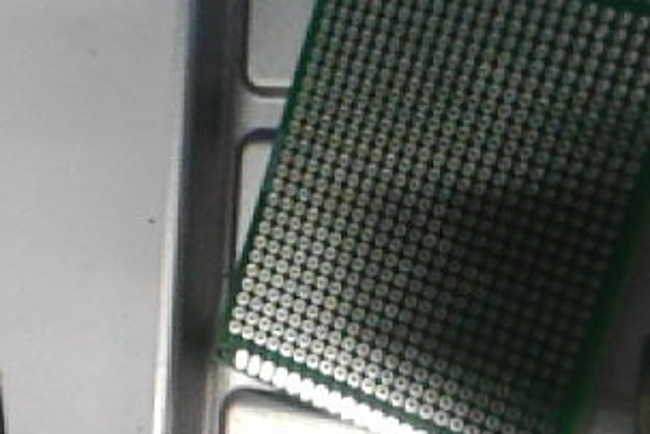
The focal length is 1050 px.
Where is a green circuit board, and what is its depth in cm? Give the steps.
Pixel: (490, 95)
Edges: (276, 135), (634, 249)
Size in pixels = √((634 - 276)² + (249 - 135)²) = 376 px
True size ≈ 6.0 cm
Depth = focal length · true size / size in pixels = 1050 · 6.0 / 376 = 16.8 cm
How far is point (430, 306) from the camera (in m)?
0.167
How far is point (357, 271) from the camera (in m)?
0.173
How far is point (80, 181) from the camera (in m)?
0.200
